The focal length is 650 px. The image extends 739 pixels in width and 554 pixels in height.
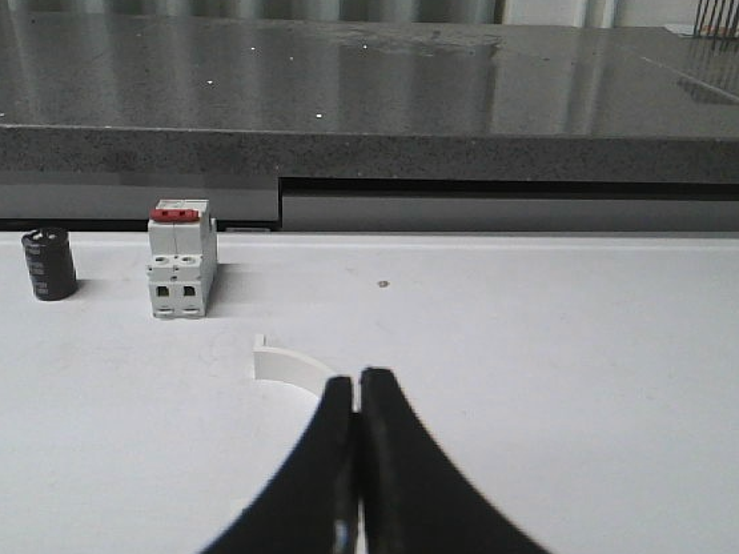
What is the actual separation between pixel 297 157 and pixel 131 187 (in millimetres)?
150

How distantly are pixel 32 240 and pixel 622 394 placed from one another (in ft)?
1.32

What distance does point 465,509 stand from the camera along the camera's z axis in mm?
74

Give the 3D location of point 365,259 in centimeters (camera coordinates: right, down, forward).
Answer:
(-0.3, -1.5, 54.9)

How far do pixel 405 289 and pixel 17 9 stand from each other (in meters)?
0.92

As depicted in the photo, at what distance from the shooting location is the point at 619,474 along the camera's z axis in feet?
1.16

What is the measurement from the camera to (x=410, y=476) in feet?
0.27

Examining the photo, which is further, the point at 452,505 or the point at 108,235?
the point at 108,235

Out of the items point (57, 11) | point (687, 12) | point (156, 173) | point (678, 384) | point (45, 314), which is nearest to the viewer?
point (678, 384)

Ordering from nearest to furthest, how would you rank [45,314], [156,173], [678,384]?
[678,384]
[45,314]
[156,173]

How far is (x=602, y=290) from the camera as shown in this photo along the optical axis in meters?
0.52

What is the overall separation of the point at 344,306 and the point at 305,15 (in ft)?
2.57

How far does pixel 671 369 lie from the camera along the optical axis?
43.5 cm

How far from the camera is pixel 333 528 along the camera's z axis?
0.07 metres

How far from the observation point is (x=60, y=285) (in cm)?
47.3

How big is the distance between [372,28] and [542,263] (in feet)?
2.00

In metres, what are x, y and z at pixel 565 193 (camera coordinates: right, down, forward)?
(0.178, -0.076, 0.600)

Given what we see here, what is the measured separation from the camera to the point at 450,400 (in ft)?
1.31

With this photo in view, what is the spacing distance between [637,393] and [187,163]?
1.237 feet

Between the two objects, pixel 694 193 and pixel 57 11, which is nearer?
pixel 694 193

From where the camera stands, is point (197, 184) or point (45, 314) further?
point (197, 184)

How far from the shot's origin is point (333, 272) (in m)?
0.53

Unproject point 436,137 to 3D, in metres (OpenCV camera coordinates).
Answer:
(0.055, -0.115, 0.536)
